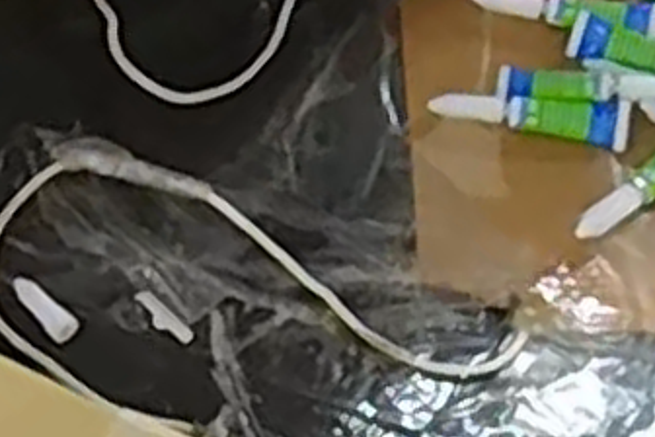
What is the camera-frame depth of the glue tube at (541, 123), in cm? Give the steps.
Edges: (430, 100), (628, 133)
Real size parallel to the image plane ≈ 8.6 cm
Size in pixels = sqrt((628 - 430)^2 + (133 - 100)^2) = 201 px
Focal length ≈ 1260 px
Distance = focal length * real size / size in pixels = 1260 * 8.6 / 201 = 53.9 cm
